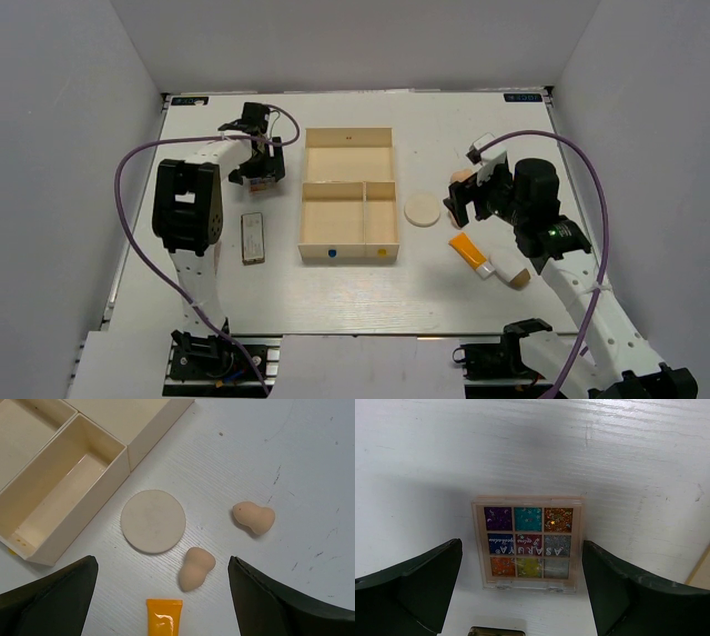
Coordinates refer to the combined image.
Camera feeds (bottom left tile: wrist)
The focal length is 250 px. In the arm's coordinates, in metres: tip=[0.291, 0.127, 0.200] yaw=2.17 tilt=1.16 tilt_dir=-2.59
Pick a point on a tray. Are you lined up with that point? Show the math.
Tray: pixel (160, 430)
Going straight down, the gripper lands at: (154, 585)
Error right in the image: about 0.002 m
Error up in the image: about 0.212 m
Image right, in the arm's axes = (cos(yaw), sin(yaw)) = (cos(2.17), sin(2.17)) = (-0.564, 0.826)
Image up, in the arm's axes = (-sin(yaw), cos(yaw)) = (-0.826, -0.564)
Move = error right * image right + error up * image up = 0.002 * (-0.564, 0.826) + 0.212 * (-0.826, -0.564) = (-0.176, -0.118) m
Target = tip + move = (0.291, 0.127) + (-0.176, -0.118) = (0.115, 0.009) m
Distance to move = sqrt((-0.176)^2 + (-0.118)^2) = 0.212 m
Lined up (within 0.02 m)? 0.212 >= 0.02, so no
